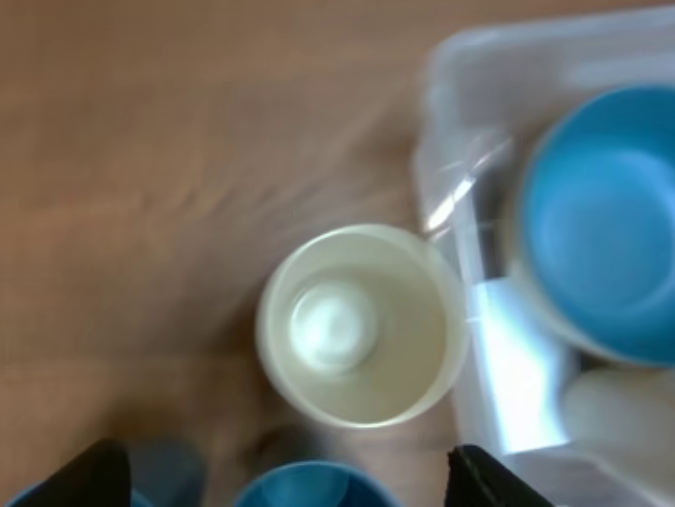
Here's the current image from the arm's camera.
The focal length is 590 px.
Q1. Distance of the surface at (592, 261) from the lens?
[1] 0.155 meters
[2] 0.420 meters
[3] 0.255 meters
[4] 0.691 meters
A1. 2

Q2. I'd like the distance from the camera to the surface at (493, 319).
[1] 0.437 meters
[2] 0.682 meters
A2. 1

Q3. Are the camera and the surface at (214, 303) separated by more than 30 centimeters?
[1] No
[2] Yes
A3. 2

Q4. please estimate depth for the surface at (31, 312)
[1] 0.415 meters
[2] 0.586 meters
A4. 1

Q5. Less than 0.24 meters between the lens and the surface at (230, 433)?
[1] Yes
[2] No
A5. 2

